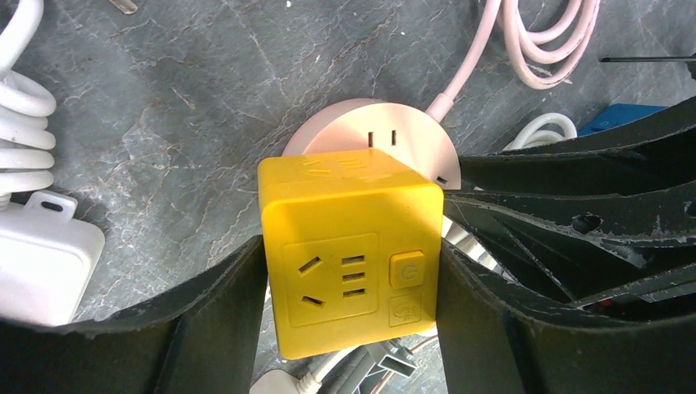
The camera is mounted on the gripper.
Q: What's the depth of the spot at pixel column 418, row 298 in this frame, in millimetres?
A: 125 millimetres or so.
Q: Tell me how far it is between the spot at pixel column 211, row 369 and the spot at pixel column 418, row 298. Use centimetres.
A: Around 7.1 centimetres, point to point.
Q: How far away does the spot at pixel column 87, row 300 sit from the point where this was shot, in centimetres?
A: About 16.9 centimetres from the camera.
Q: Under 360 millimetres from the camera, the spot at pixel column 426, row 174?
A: yes
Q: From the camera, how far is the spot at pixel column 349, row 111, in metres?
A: Close to 0.161 metres.
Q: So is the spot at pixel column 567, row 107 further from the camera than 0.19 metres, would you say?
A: yes
